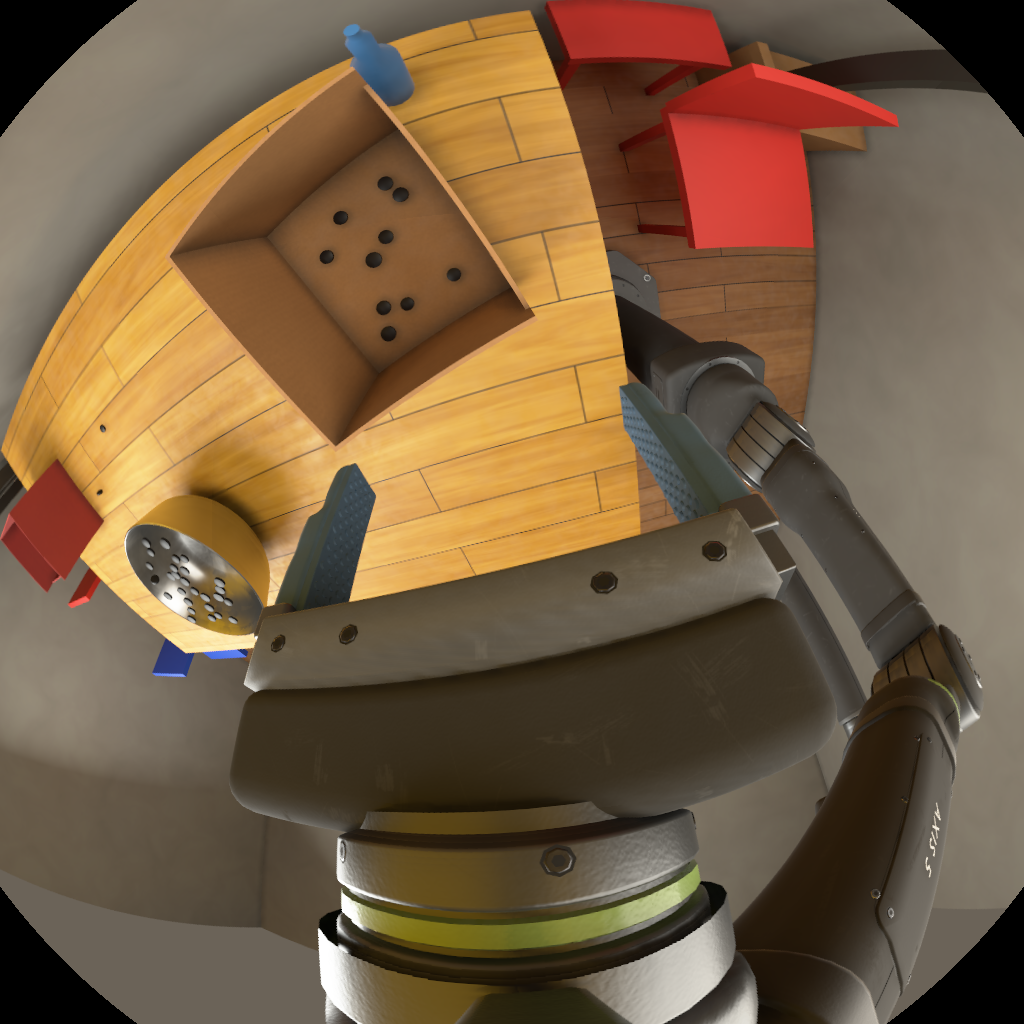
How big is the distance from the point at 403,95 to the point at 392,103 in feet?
0.081

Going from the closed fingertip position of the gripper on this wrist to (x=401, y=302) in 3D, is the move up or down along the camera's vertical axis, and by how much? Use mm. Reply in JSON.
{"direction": "up", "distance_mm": 326}

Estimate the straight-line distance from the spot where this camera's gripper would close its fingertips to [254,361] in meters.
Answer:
0.395

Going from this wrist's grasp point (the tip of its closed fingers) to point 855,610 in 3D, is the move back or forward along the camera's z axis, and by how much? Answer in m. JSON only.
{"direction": "forward", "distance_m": 0.113}

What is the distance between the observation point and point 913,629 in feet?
0.646

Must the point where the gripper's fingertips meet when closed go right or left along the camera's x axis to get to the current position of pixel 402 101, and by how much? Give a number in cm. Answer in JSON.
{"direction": "left", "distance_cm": 15.9}

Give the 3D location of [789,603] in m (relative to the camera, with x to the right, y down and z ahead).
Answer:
(0.436, 0.144, 0.479)

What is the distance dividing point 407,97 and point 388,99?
39 mm

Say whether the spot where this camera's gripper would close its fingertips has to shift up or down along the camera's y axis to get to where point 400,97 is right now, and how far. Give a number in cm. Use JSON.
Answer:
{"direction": "up", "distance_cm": 59.3}

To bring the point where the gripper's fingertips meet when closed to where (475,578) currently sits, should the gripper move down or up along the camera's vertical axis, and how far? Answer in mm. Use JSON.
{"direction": "down", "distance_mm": 41}

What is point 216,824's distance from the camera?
1.731m

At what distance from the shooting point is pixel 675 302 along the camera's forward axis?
1.244 m

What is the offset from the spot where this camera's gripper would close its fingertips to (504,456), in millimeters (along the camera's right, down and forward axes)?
(-6, -90, 655)

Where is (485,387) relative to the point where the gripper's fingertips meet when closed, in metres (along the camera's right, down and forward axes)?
(-0.040, -0.208, 0.547)

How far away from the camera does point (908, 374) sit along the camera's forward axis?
80.2cm

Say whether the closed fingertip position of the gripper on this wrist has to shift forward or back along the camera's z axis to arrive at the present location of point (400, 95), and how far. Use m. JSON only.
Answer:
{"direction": "forward", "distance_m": 0.152}

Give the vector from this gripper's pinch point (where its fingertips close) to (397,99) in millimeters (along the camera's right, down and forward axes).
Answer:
(-162, -592, 160)

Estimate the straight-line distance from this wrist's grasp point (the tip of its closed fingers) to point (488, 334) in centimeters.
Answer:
31.5

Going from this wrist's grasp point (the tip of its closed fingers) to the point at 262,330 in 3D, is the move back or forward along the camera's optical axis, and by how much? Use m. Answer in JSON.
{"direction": "forward", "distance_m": 0.234}
